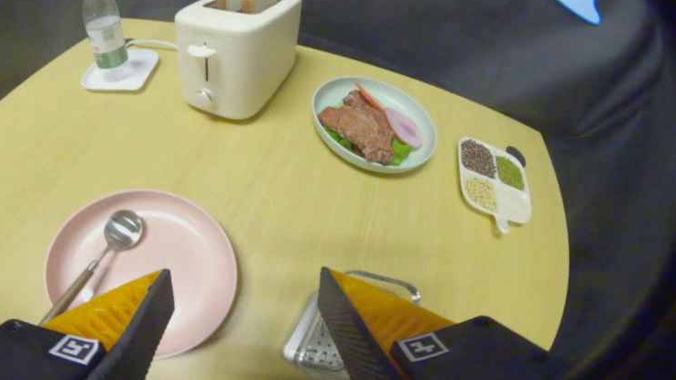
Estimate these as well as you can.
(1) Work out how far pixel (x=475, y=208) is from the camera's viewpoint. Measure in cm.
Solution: 42.3
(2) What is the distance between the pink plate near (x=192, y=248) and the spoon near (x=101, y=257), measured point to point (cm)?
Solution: 10.4
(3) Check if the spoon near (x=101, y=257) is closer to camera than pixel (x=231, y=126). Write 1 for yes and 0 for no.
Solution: 1
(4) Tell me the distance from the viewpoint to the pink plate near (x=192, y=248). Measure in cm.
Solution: 28.7
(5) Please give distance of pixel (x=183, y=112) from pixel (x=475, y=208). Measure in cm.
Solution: 47.7
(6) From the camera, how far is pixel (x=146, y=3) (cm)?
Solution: 55.5
